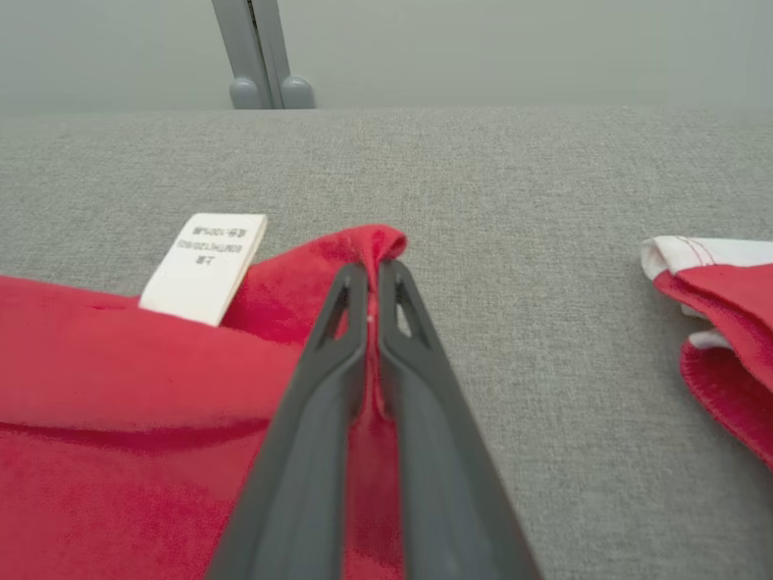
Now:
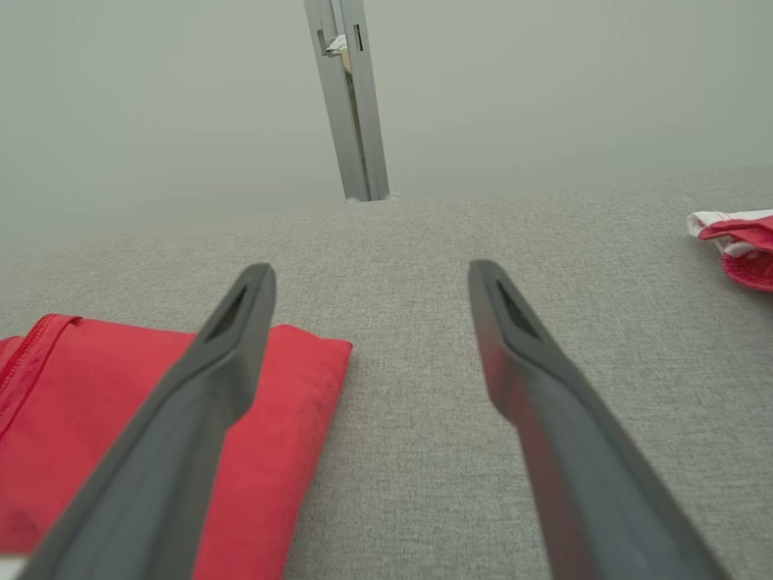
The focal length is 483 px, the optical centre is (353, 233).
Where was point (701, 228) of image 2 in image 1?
[661, 268]
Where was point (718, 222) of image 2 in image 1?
[689, 268]
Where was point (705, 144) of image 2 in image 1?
[691, 48]
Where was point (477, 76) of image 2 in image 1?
out of view
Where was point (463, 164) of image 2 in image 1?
[385, 45]
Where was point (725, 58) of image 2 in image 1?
out of view
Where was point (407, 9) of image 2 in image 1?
out of view
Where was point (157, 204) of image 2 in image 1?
out of view
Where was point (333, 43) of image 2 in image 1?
out of view
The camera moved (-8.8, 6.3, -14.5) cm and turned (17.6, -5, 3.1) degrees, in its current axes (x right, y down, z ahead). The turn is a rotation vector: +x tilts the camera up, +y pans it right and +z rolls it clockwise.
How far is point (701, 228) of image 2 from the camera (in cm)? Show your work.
Same point in image 1: (661, 268)
Lens distortion: small
Corrected for the turn = (661, 268) rotated by (-17.6, 5, -3.1) degrees = (755, 412)
Disparity in y = 412 − 228 = 184 px
Pixels from centre = 412 − 233 = 179 px
Depth = (focal length × move down − pixels from centre × move ahead) / disparity = (483 × 6.3 − 179 × (-14.5)) / 184 = (3042.9 − (-2595.5)) / 184 = 5638.4 / 184 = 30.6 cm
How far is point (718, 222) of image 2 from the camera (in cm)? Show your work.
Same point in image 1: (689, 268)
Lens distortion: small
Corrected for the turn = (689, 268) rotated by (-17.6, 5, -3.1) degrees = (789, 411)
Disparity in y = 411 − 222 = 189 px
Pixels from centre = 411 − 233 = 178 px
Depth = (focal length × move down − pixels from centre × move ahead) / disparity = (483 × 6.3 − 178 × (-14.5)) / 189 = (3042.9 − (-2581)) / 189 = 5623.9 / 189 = 29.8 cm
